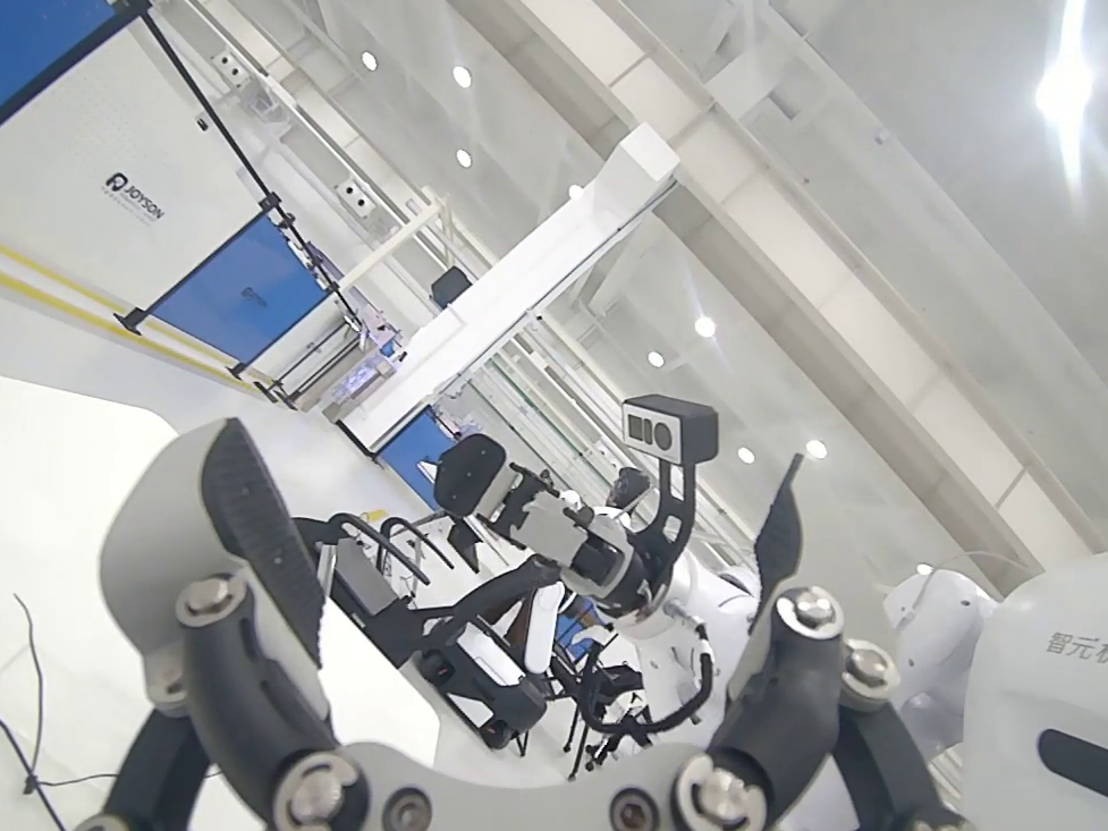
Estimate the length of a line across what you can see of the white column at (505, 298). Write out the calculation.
Actual span ≈ 330.1 cm
Edges: (357, 437), (668, 147)
Span in pixels = sqrt((668 - 357)^2 + (437 - 147)^2) = 425 px
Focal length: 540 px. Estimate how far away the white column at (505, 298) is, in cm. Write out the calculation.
Depth = focal length * actual span / span in pixels = 540 * 330.1 / 425 = 419.4 cm
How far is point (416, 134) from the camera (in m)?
5.657
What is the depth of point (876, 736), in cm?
7.5
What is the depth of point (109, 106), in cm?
206.8
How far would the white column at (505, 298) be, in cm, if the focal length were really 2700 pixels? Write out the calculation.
Depth = focal length * actual span / span in pixels = 2700 * 330.1 / 425 = 2097.1 cm
